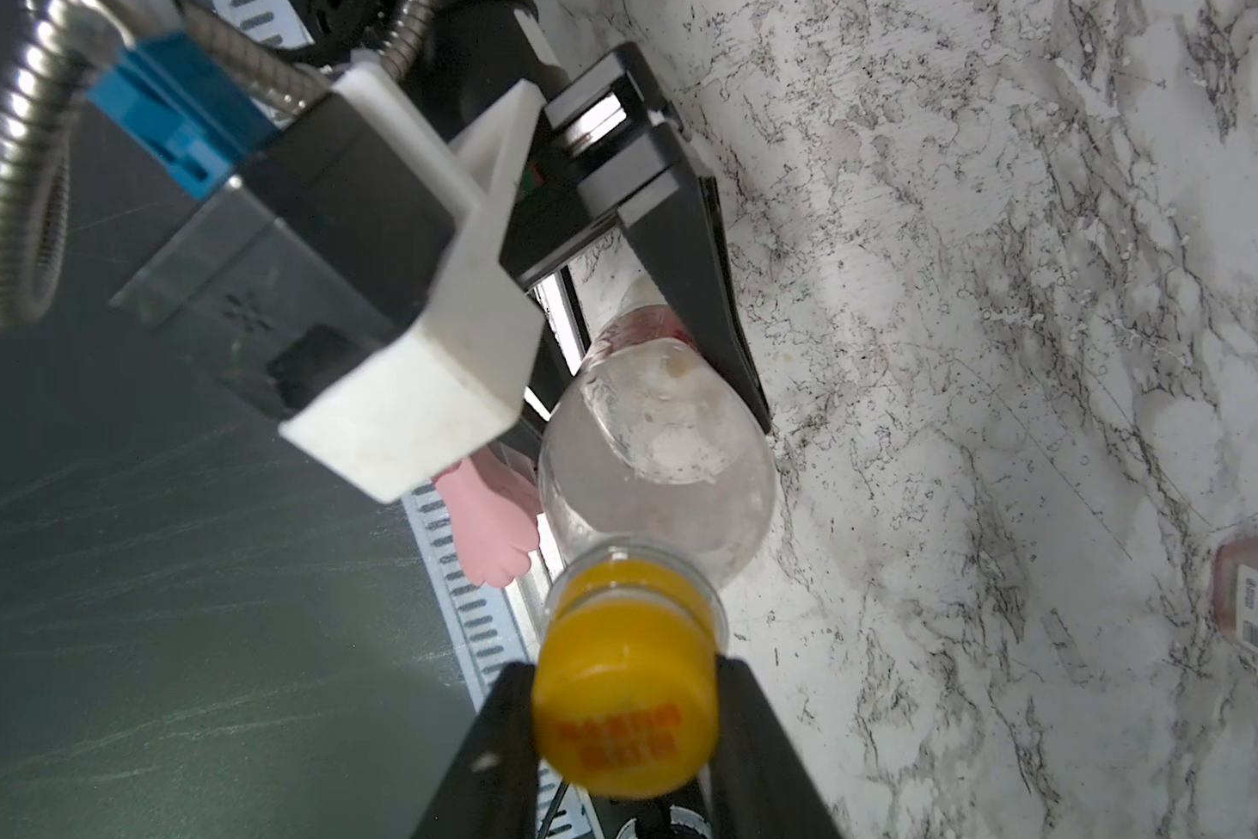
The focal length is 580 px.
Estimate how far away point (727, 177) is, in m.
0.316
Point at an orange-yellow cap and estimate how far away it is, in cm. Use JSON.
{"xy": [627, 722], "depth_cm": 7.8}
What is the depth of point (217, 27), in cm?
8.2
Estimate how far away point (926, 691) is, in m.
0.376
